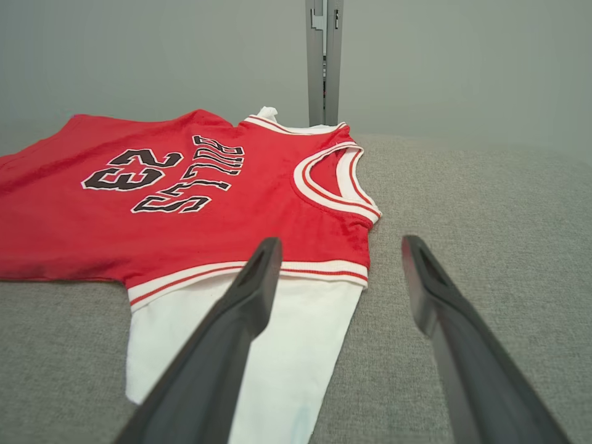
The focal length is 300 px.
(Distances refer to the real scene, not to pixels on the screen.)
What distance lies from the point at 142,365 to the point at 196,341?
0.13m

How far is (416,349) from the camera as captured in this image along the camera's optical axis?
17.9cm

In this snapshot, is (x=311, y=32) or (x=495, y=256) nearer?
(x=495, y=256)

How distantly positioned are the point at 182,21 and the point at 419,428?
0.75 metres

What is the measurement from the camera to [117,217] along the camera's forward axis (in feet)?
0.90

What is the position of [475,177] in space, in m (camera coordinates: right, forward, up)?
(0.202, 0.322, 0.050)

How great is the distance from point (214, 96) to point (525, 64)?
0.66 meters

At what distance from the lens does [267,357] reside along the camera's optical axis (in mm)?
181

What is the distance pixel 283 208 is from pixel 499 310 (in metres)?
0.19

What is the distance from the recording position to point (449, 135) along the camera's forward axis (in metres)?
0.69

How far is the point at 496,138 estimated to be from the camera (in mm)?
667

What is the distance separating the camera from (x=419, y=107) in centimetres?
66.3

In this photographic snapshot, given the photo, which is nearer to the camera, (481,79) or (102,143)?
(102,143)

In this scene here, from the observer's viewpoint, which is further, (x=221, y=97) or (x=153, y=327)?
(x=221, y=97)

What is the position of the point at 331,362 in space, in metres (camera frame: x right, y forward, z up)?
(0.021, 0.176, -0.082)

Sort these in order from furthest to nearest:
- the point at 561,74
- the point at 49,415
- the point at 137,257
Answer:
1. the point at 561,74
2. the point at 137,257
3. the point at 49,415

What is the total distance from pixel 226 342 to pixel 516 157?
1.427ft

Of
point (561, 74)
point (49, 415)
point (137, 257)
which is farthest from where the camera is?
point (561, 74)

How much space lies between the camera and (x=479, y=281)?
211 millimetres

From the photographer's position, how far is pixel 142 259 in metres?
0.22

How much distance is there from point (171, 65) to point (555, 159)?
73.0 cm

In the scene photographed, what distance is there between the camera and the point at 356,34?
598mm

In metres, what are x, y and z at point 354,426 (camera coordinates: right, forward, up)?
(0.030, 0.156, -0.107)
